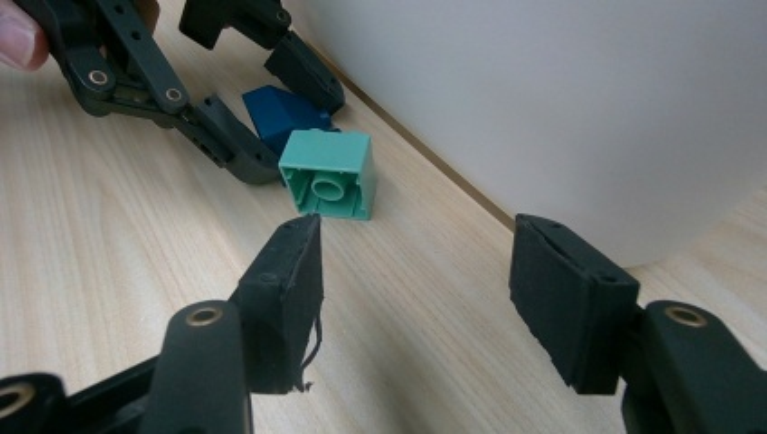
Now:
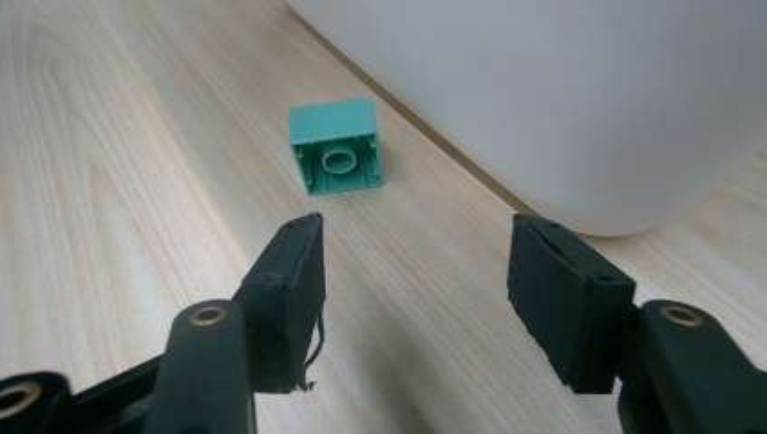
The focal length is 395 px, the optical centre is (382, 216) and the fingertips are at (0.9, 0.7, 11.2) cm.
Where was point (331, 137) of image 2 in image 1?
[317, 168]
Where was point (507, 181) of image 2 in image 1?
[507, 209]
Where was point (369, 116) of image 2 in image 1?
[359, 154]
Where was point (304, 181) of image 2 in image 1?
[294, 201]
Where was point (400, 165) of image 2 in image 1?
[397, 194]
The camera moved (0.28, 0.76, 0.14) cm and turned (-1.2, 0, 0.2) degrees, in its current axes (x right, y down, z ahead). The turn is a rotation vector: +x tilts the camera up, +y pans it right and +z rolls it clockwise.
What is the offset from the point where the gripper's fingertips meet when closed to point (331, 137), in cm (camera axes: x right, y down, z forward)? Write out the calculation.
In image 1: (317, 168)
Lens distortion: small
With the camera's turn undone = (317, 168) rotated by (1.2, 0, -0.2) degrees = (317, 160)
Parallax in y = 160 − 137 = 23 px
Pixels from centre = 160 − 216 = -56 px
Depth = (focal length × move down − pixels from centre × move ahead) / parallax = (395 × 0.76 − (-56) × 0.14) / 23 = (300.2 − (-7.84)) / 23 = 308.04 / 23 = 13.4 cm
Right of the camera = (x − centre x) × depth / focal length = (331 − 382) × 13.4 / 395 = -1.7 cm
Down from the camera = (y − centre y) × depth / focal length = (137 − 216) × 13.4 / 395 = -2.7 cm
From the fingertips = (right, down, depth) − fingertips = (-1.7, -2.7, 13.4) − (0.9, 0.7, 11.2) = (-2.6, -3.4, 2.2) cm
Is that point where the fingertips would close? no
